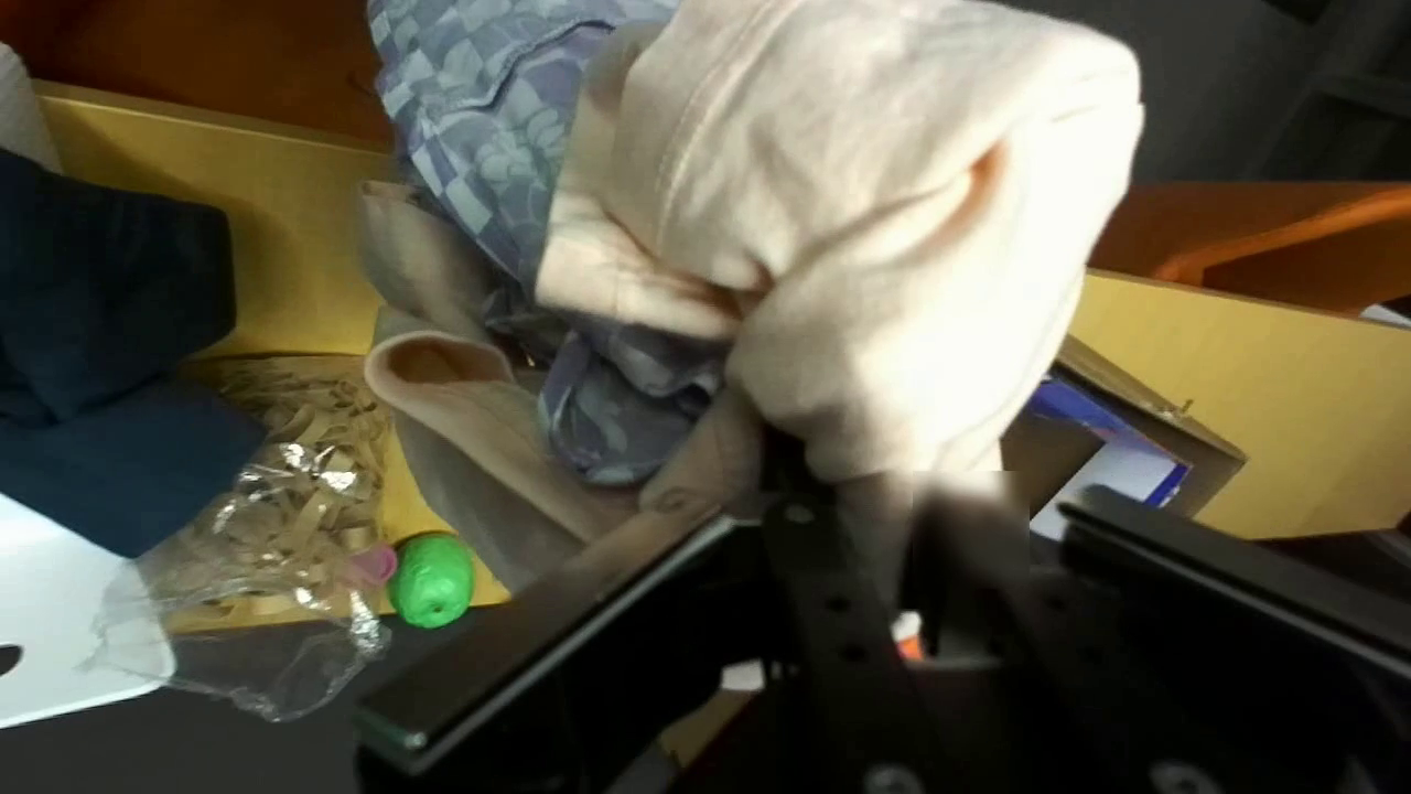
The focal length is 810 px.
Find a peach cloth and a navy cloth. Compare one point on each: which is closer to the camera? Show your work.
Peach cloth: pixel (850, 158), depth ≈ 12.5 cm
Navy cloth: pixel (125, 442), depth ≈ 41.4 cm
Comparison: 12.5 < 41.4
Closer to the camera: peach cloth
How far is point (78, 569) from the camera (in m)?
0.582
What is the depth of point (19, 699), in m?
0.509
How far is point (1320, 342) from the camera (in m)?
1.157
